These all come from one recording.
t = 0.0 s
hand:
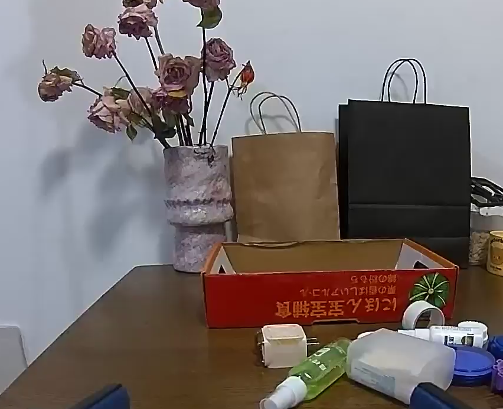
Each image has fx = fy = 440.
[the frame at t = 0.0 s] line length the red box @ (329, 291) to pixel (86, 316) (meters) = 0.345
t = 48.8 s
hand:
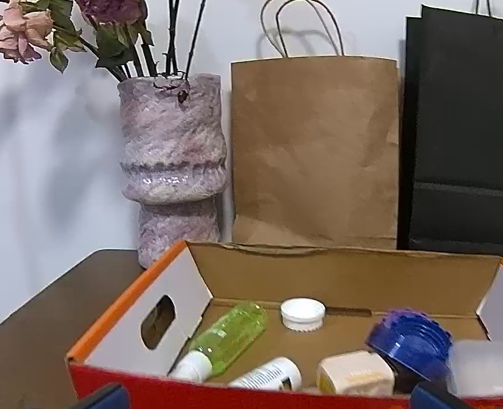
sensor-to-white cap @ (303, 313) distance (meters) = 0.397
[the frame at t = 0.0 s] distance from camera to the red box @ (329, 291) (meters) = 0.524
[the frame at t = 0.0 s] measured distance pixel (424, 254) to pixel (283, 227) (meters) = 0.298
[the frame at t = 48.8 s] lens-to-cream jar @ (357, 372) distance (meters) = 0.258
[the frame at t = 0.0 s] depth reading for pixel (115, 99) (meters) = 0.719
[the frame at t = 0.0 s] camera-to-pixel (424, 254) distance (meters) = 0.646
